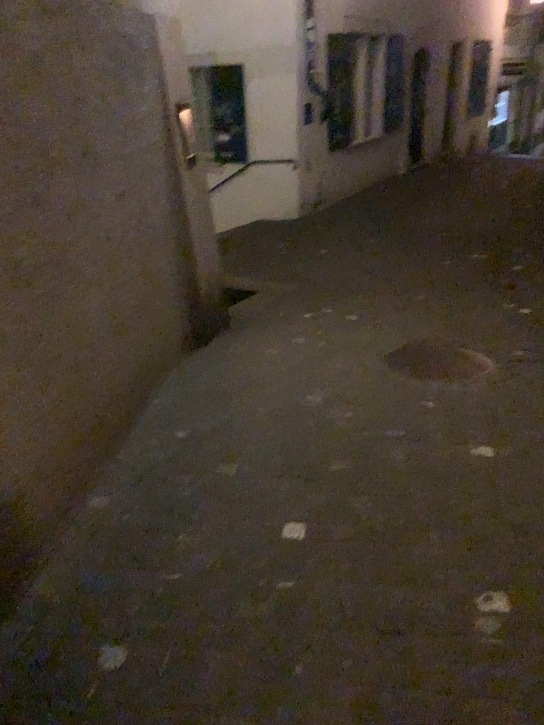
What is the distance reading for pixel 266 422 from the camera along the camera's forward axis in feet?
10.7

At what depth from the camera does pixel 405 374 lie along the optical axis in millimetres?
3963

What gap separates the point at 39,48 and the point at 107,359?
1.33 metres

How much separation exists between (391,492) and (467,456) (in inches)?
21.7

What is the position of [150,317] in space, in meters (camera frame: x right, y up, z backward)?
(-0.73, 0.23, -3.66)

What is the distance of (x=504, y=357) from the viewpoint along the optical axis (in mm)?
4328

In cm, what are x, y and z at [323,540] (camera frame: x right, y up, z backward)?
(20, -70, -226)

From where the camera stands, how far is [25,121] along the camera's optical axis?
205cm

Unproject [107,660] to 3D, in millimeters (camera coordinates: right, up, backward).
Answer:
(-465, -871, -1723)

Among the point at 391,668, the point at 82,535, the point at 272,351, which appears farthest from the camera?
the point at 272,351

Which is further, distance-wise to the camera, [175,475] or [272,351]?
[272,351]

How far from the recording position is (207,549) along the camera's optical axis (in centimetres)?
221

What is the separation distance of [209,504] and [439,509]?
0.94m

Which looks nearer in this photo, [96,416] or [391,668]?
[391,668]

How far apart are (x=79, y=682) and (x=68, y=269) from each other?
148cm

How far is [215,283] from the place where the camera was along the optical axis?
4.84 meters

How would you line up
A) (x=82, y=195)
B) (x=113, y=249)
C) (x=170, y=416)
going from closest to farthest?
1. (x=82, y=195)
2. (x=113, y=249)
3. (x=170, y=416)

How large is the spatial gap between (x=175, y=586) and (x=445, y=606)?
0.88m

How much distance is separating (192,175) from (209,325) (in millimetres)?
1135

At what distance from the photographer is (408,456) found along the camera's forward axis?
2896 millimetres

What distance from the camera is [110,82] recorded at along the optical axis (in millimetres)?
2939

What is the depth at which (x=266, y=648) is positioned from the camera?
1765 mm

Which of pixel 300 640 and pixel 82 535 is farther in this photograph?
pixel 82 535
